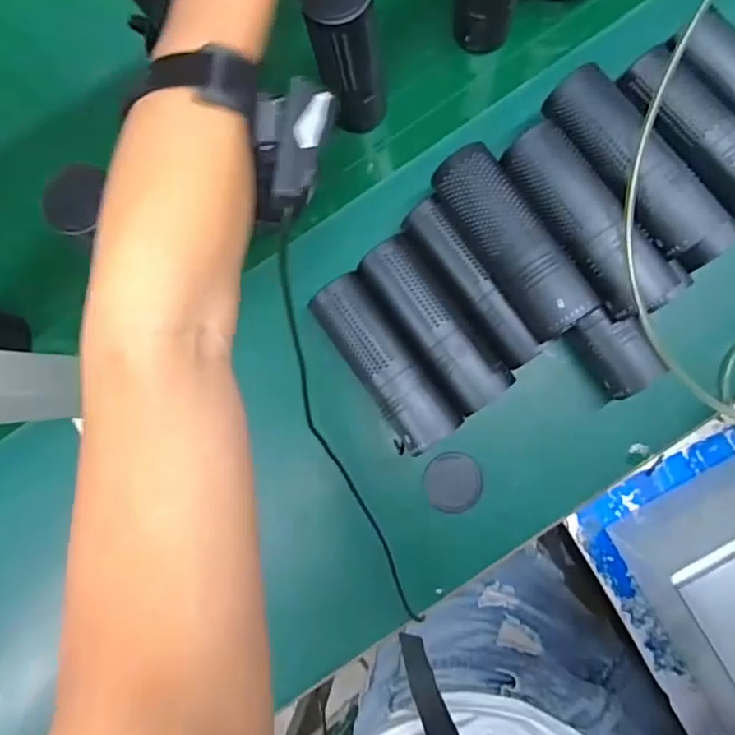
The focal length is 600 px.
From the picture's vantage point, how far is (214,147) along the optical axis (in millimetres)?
281

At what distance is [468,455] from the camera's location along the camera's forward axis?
54.4cm

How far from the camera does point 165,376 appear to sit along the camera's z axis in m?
0.254

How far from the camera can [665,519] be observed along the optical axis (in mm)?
588

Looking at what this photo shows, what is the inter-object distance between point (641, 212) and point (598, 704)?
16.62 inches

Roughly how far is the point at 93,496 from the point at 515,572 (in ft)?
1.542

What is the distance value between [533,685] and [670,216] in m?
0.403

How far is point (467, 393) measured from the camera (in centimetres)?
50.1

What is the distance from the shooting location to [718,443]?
541mm

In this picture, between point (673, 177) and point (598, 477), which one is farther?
point (598, 477)

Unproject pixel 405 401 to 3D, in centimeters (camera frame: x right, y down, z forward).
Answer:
(3.2, 2.7, 50.6)

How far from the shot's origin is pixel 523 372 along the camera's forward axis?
53.4cm

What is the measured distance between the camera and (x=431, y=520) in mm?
549

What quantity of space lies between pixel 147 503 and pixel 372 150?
0.482 metres

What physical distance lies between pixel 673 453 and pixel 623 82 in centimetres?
33.3

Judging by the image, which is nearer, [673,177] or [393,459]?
[673,177]

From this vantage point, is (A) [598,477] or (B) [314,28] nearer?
(B) [314,28]

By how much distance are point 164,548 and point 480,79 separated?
56.6 cm

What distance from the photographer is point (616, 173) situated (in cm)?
44.3

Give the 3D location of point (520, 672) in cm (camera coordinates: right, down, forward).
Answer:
(13.2, 26.0, 53.7)

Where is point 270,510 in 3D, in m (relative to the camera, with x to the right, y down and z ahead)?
(-0.089, 0.129, 0.561)
